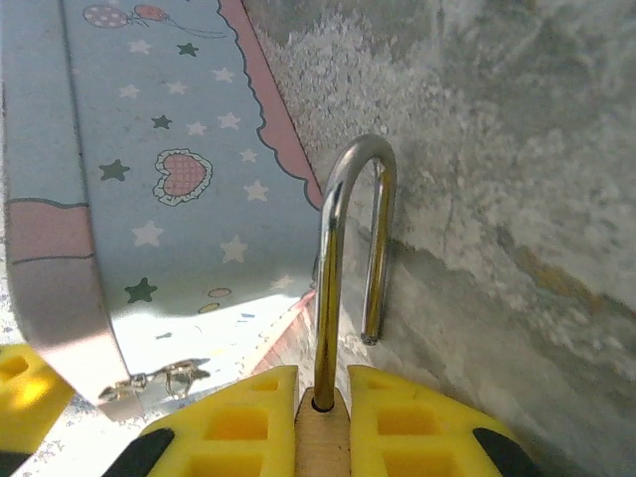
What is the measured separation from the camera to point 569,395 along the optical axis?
0.178ft

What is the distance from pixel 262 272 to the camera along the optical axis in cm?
9.9

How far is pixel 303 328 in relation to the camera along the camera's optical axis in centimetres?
14.1

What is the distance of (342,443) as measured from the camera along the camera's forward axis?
0.071 metres

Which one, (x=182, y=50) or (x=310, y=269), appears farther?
(x=182, y=50)

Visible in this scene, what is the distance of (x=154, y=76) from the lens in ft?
0.380

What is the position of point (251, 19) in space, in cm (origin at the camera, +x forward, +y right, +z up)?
(14.1, -2.5, 8.0)

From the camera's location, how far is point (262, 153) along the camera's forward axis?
11.2cm

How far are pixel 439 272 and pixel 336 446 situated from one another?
37 millimetres

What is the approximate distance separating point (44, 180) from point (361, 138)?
0.253ft

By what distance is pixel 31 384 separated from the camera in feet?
0.549

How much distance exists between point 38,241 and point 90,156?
28mm

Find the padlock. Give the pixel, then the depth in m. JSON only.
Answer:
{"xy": [319, 441], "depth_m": 0.071}

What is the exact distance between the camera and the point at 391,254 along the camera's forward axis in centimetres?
8.7

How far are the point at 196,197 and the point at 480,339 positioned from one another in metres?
0.074

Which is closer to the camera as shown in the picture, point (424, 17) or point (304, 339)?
point (424, 17)

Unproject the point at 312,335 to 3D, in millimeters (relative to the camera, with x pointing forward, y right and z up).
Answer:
(134, -2, -33)

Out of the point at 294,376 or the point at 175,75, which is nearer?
the point at 294,376
